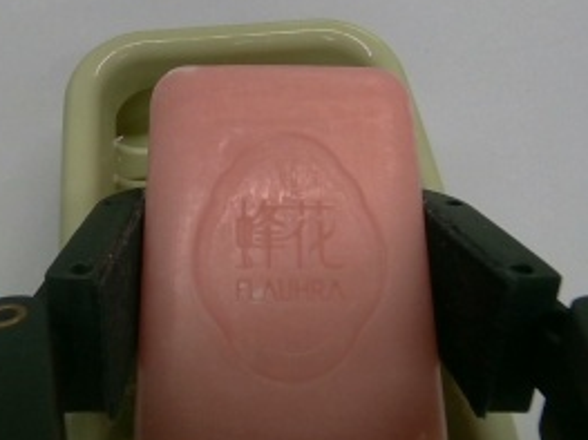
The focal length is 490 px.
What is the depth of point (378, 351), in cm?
7.7
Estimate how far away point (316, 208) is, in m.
0.081
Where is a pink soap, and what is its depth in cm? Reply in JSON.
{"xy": [289, 369], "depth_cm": 7.6}
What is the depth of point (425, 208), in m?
0.088
